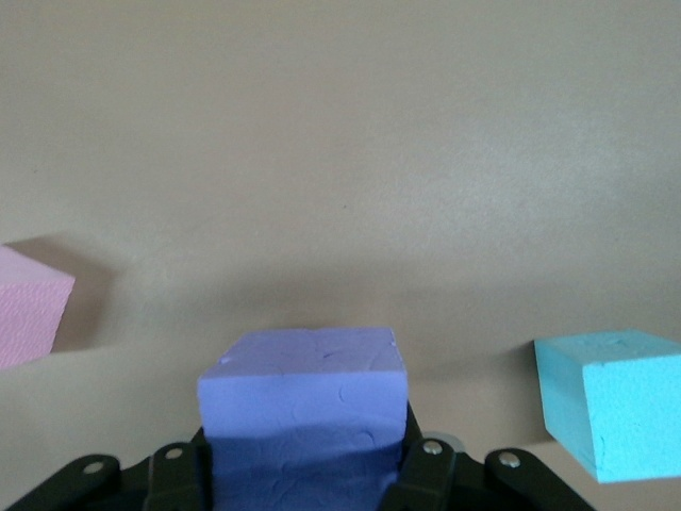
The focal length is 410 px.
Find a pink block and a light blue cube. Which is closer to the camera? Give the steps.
Pink block: at (28, 309), depth ≈ 25.7 cm
Light blue cube: at (612, 399), depth ≈ 19.9 cm
Comparison: 19.9 < 25.7
Closer to the camera: light blue cube
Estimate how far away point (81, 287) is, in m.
0.289
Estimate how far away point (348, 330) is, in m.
0.168
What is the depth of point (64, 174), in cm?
28.8
